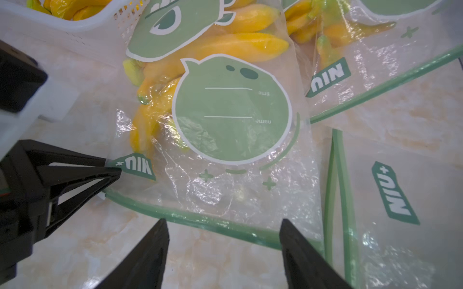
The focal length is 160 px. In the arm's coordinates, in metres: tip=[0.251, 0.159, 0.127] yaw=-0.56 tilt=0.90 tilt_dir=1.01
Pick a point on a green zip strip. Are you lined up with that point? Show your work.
Green zip strip: pixel (213, 225)
Spot straight below the gripper: (226, 225)
Offset right in the image ≈ -0.015 m
Offset up in the image ≈ 0.000 m
Image right, in the arm's axes = (cos(yaw), sin(yaw)) = (cos(-0.56), sin(-0.56)) = (0.847, -0.531)
Image up, in the arm's axes = (-sin(yaw), cos(yaw)) = (0.531, 0.847)
Move = offset right * image right + offset up * image up = -0.015 * (0.847, -0.531) + 0.000 * (0.531, 0.847) = (-0.013, 0.008) m
Target = tip + move = (0.251, 0.159) + (-0.013, 0.008) = (0.238, 0.167) m
Distance to move = sqrt((-0.013)^2 + 0.008^2) = 0.015 m
Lined up (within 0.02 m)? 0.015 < 0.02, so yes
